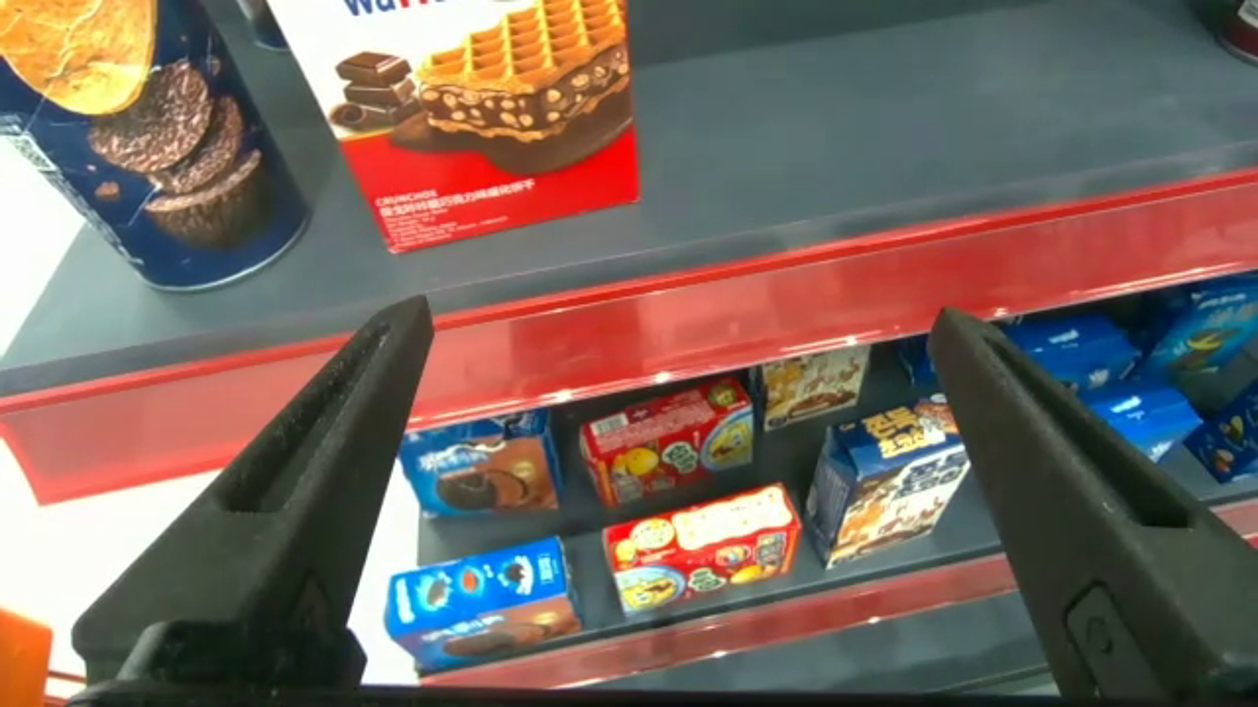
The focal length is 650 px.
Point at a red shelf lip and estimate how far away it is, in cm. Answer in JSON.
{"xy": [797, 619], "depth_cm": 54.6}
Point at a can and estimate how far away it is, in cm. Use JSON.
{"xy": [128, 110], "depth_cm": 19.6}
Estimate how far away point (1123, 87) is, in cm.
27.5
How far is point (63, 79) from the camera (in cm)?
18.6
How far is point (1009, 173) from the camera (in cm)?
23.8
